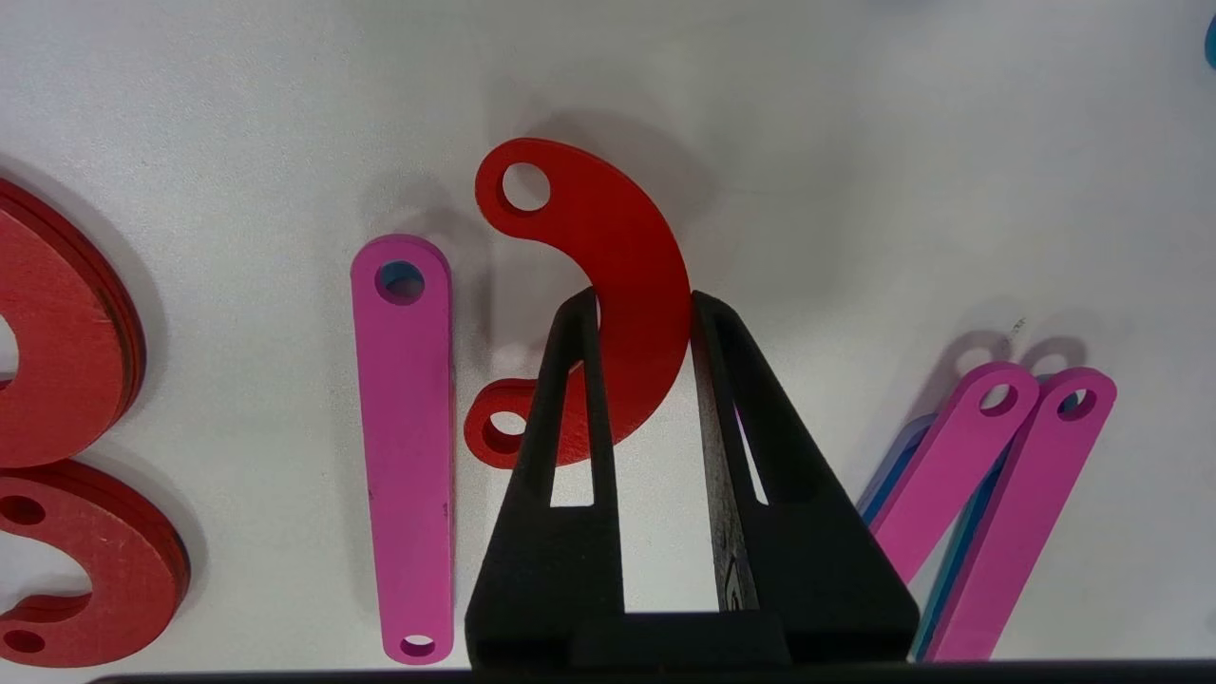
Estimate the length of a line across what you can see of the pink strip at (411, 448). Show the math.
Actual size ≈ 2.1 cm
Endpoints: (365, 451), (452, 447)
Apparent size = sqrt((452 - 365)^2 + (451 - 447)^2) = 87 px
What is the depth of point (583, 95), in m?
0.121
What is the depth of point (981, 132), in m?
0.131
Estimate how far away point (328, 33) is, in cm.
11.3
